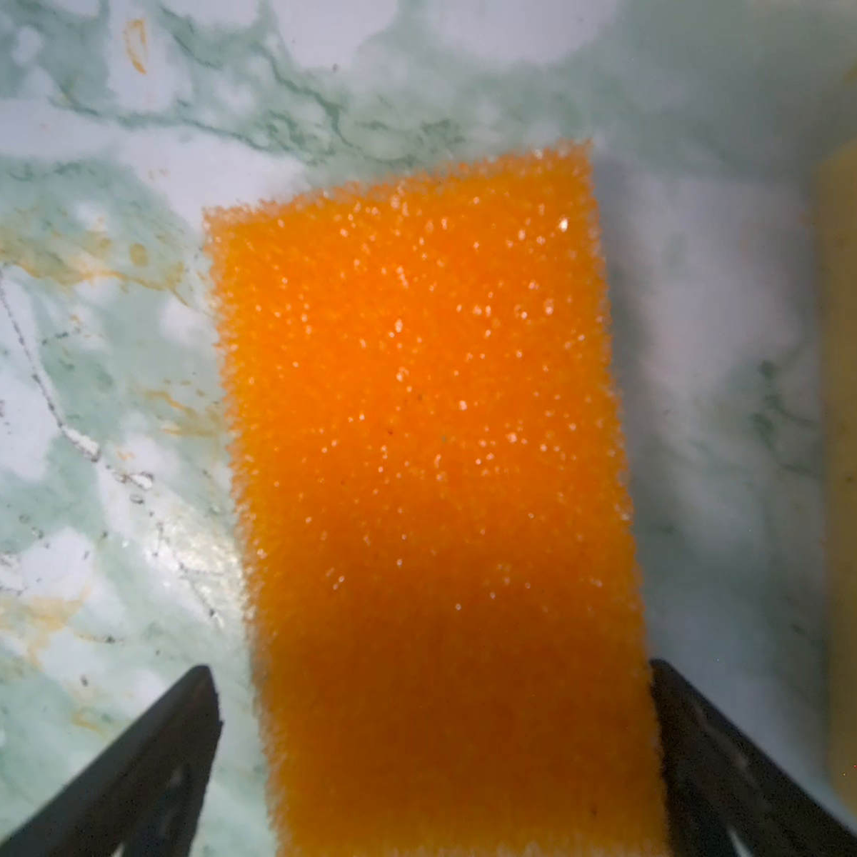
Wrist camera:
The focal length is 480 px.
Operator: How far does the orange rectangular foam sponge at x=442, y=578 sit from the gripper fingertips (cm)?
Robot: 2.9 cm
